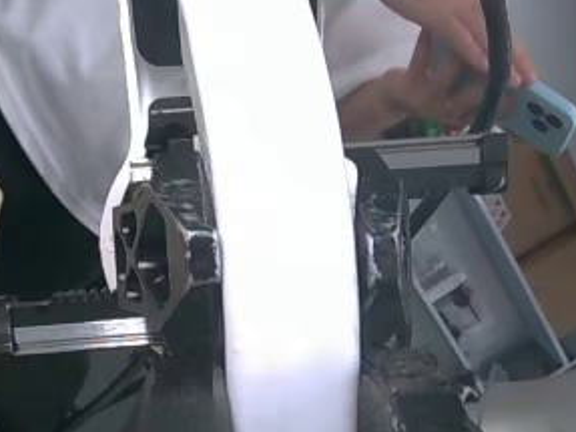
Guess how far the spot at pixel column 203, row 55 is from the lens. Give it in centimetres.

About 9.1 cm from the camera.

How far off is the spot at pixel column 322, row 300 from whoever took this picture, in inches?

Estimated at 3.1 in.

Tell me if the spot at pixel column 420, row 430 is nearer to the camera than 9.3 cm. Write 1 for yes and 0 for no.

1

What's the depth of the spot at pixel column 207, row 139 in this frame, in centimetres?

The spot at pixel column 207, row 139 sits about 8.5 cm away.

